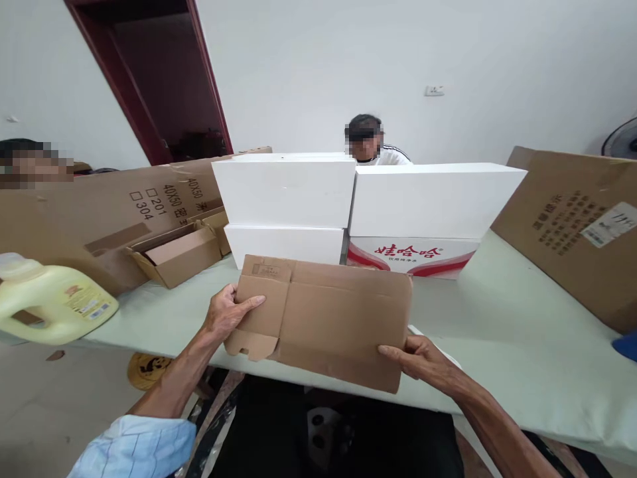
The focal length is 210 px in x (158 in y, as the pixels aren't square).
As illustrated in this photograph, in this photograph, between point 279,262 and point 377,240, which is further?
point 377,240

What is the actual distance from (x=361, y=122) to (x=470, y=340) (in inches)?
48.06

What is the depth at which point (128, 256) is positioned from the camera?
1.894ft

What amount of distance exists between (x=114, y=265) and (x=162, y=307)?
20.6cm

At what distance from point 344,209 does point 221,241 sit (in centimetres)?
47.3

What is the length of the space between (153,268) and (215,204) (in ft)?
1.330

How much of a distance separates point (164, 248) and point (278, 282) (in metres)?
0.417

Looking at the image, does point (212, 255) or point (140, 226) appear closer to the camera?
point (140, 226)

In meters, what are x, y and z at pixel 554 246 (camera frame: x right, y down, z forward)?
(0.726, 0.034, 0.708)

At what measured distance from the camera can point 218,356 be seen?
1.361 ft

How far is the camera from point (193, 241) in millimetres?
626

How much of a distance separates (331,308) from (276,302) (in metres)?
0.106

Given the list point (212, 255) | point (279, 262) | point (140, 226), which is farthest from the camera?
point (212, 255)

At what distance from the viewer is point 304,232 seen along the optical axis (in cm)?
61.6

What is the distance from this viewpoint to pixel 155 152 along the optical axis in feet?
6.130

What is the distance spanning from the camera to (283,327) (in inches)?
14.91

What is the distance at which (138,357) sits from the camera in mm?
653

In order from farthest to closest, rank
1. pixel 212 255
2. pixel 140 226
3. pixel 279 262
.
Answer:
pixel 212 255
pixel 140 226
pixel 279 262

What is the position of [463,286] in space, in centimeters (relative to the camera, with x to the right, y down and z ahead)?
(42.7, 18.7, 65.7)

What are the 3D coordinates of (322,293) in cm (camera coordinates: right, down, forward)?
(0.5, 13.0, 37.6)

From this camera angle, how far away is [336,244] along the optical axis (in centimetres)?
63.0

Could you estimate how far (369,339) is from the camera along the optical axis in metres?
0.346
